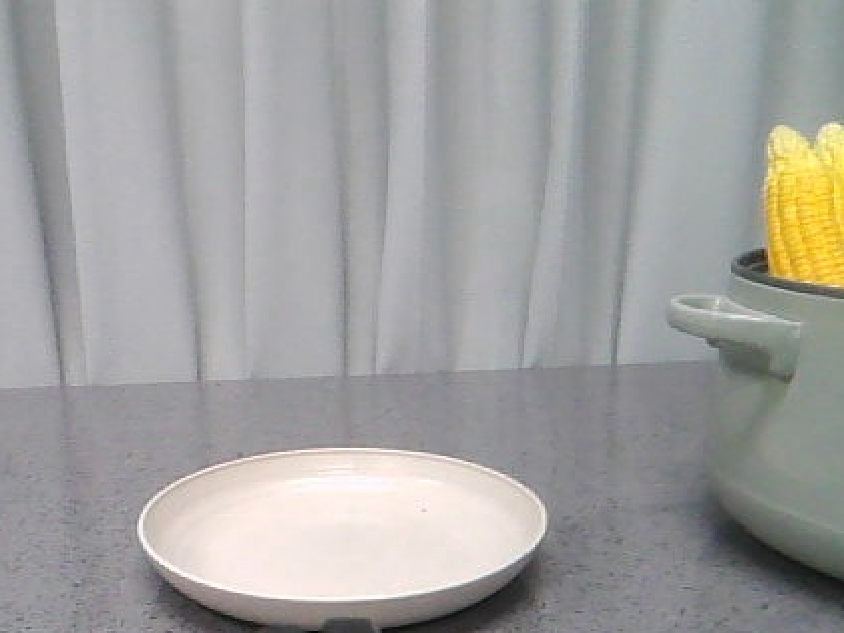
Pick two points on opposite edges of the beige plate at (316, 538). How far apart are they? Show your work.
True size ≈ 18.7 cm
Endpoints: (141, 543), (543, 532)
Size in the image = √((543 - 141)² + (543 - 532)²) = 402 px
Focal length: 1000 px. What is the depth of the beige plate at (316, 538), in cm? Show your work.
Distance from the camera = focal length · true size / size in the image = 1000 · 18.7 / 402 = 46.5 cm
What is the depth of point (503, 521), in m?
0.504
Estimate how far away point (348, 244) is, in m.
0.870
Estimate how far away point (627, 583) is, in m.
0.466
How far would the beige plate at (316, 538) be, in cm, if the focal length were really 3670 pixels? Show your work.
Distance from the camera = focal length · true size / size in the image = 3670 · 18.7 / 402 = 170.7 cm
